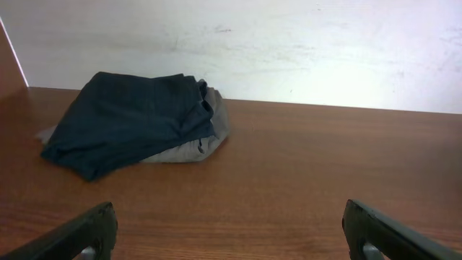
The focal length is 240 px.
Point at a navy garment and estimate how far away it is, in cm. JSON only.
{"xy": [123, 123], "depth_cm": 37.9}
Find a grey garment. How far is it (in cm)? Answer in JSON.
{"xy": [219, 121], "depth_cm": 47.9}
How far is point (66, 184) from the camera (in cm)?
32.9
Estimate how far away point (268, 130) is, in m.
0.497
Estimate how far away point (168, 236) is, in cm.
27.1
